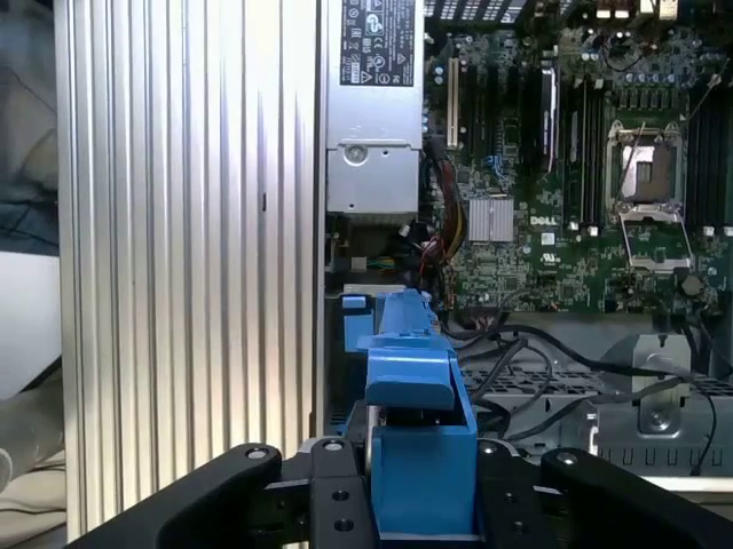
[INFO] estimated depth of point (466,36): 44.5 cm
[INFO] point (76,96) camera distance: 46.6 cm
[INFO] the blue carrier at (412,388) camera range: 10.3 cm
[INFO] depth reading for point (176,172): 46.4 cm
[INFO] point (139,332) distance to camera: 46.7 cm
